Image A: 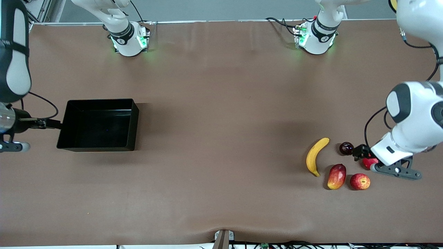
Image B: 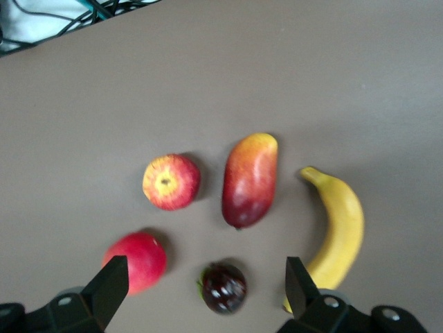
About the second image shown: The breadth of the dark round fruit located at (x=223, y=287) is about 6cm.
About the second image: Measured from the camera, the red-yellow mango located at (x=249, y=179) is 31cm away.
